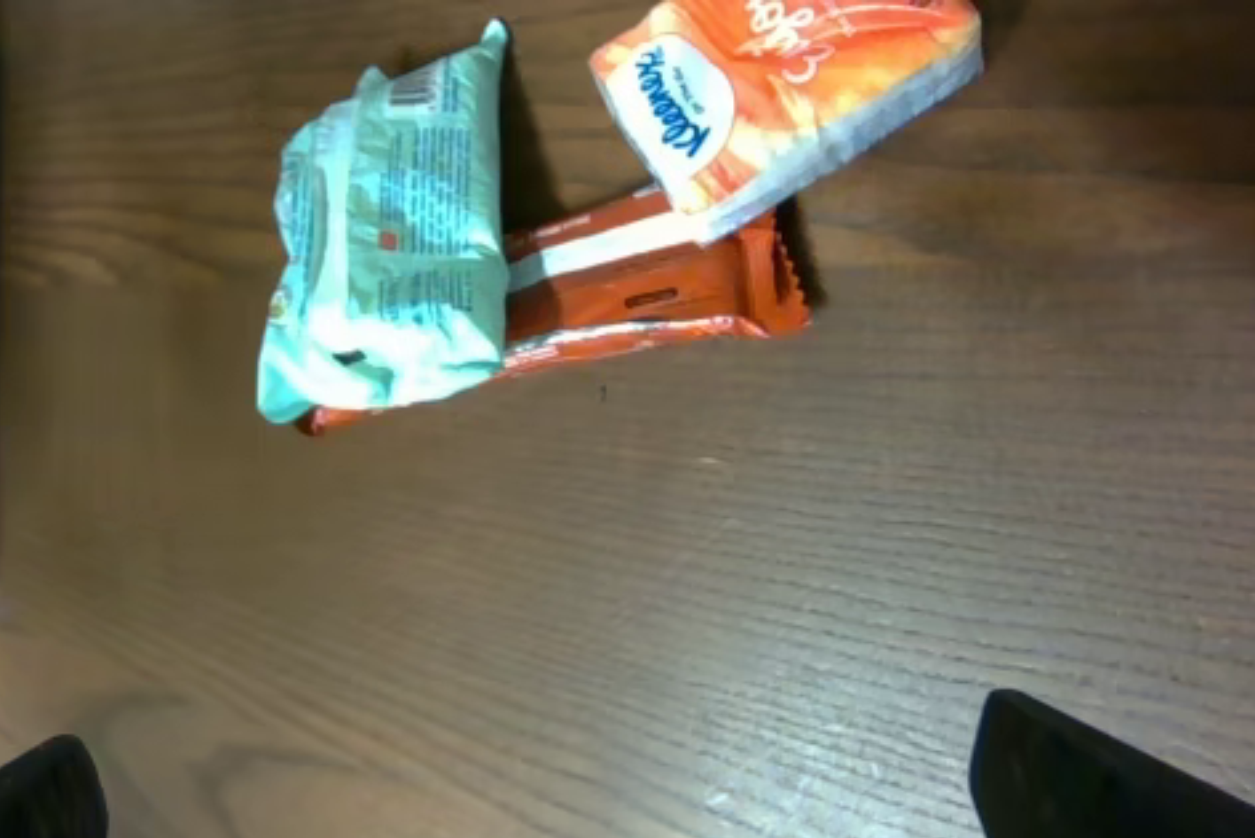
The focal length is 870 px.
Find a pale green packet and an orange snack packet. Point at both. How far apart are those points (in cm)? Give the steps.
Pale green packet: at (381, 341), depth ≈ 22.8 cm
Orange snack packet: at (623, 291), depth ≈ 22.7 cm
Offset in the image plane ≈ 6.5 cm
Depth offset = 22.8 − 22.7 = 0.1 cm
Distance = √(offset in the image plane² + depth offset²) = √(6.5² + 0.1²) = 6.5 cm
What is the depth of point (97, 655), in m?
0.419
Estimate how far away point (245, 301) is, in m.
0.344
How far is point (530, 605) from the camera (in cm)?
27.4
